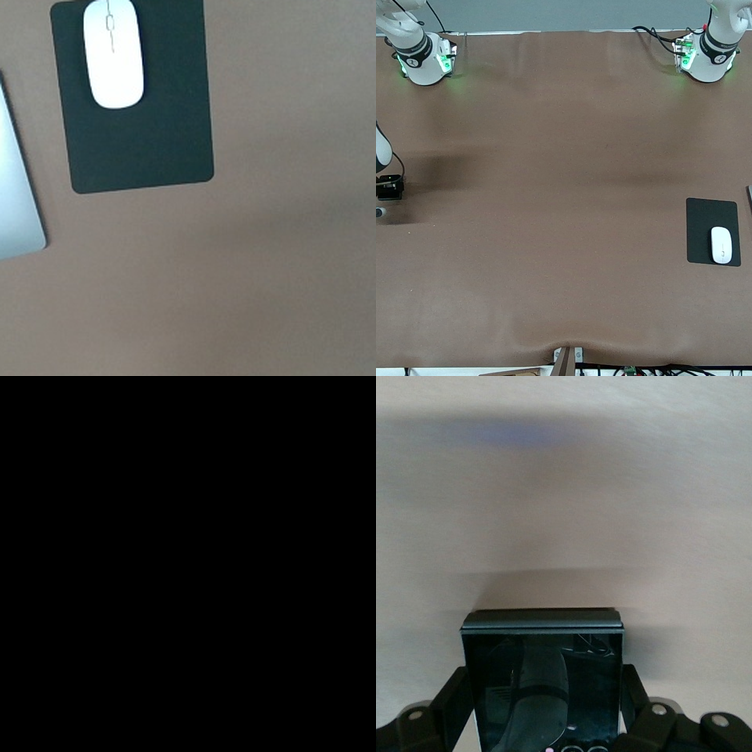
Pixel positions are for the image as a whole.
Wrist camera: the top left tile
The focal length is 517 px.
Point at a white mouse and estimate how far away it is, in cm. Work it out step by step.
Location: (114, 50)
Edge pixels: (84, 55), (142, 49)
Size in pixels = √((142 − 84)² + (55 − 49)²) = 58 px
Physical size ≈ 6.0 cm
Depth = focal length × physical size / size in pixels = 517 × 6.0 / 58 = 53.5 cm
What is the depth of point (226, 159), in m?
0.588
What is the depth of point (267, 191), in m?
0.596
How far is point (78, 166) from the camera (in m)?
0.594
